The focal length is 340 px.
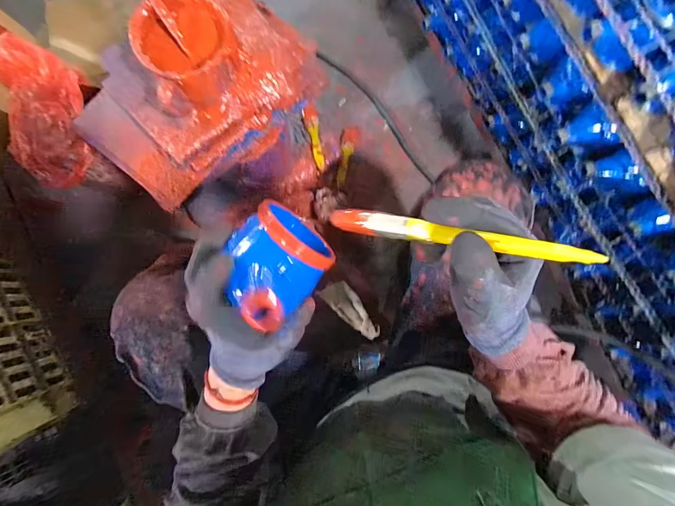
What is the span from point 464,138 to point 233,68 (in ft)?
2.04

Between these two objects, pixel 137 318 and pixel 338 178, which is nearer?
pixel 137 318

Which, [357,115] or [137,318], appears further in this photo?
[357,115]

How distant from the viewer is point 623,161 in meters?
0.53

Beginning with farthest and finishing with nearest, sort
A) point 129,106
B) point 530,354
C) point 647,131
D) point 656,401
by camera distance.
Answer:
point 656,401 → point 129,106 → point 647,131 → point 530,354

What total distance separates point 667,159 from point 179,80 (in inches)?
27.78

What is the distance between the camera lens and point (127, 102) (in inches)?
22.63

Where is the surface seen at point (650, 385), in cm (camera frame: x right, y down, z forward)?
(61.8, 26.2, 67.9)

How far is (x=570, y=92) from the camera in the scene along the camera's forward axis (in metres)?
0.55

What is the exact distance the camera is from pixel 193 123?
0.56 meters

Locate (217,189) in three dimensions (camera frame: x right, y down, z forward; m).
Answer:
(-0.267, -0.142, 0.765)

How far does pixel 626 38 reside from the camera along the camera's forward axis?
0.42 m

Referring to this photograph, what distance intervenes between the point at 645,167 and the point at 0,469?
1289 mm

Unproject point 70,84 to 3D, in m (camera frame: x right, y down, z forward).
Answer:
(-0.501, -0.317, 0.645)

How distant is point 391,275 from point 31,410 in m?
0.72

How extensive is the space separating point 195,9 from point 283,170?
0.35 meters

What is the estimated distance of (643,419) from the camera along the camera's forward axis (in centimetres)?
71.6

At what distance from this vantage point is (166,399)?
1.343 feet

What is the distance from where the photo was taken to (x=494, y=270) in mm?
224

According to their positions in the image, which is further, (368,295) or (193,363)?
(368,295)

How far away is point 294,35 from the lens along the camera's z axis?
24.64 inches

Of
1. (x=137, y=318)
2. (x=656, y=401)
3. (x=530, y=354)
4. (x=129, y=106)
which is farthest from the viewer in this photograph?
(x=656, y=401)

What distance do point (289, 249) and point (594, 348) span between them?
773 millimetres
